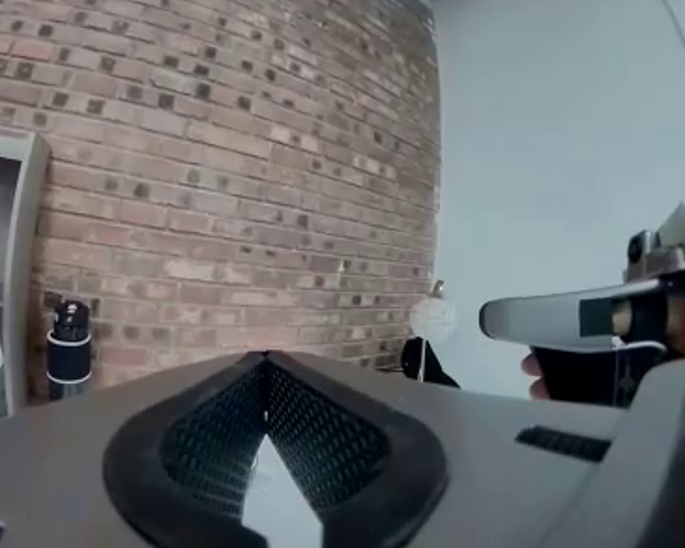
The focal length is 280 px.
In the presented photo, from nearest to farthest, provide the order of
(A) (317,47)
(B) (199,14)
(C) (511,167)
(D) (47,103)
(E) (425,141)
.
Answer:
(D) (47,103) → (B) (199,14) → (A) (317,47) → (C) (511,167) → (E) (425,141)

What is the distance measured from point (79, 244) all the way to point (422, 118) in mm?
1309

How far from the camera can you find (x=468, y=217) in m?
1.189

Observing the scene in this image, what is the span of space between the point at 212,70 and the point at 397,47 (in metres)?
0.861

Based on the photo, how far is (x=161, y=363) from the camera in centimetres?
60.6

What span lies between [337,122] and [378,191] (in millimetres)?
286

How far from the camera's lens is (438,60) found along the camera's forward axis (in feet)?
3.967

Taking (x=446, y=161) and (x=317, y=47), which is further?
(x=446, y=161)

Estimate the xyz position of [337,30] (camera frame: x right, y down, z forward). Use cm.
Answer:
(3.3, -85.3, 79.4)

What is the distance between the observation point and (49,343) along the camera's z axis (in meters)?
0.354

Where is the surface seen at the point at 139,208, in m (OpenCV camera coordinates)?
(-0.450, -0.136, 0.512)

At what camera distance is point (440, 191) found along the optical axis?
1.262 metres

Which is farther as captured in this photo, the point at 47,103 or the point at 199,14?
the point at 199,14

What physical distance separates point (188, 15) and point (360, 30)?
2.194 ft

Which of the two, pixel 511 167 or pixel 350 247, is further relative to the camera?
pixel 511 167

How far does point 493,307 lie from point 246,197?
0.646 m

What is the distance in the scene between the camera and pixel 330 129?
825 millimetres

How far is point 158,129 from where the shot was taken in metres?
0.502

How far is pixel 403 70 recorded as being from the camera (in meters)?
1.033

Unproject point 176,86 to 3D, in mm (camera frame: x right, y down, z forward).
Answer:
(-385, -452, 506)

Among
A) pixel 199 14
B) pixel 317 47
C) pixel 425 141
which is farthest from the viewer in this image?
pixel 425 141

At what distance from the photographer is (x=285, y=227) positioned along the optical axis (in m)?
0.772

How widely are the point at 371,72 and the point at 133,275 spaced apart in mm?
1052
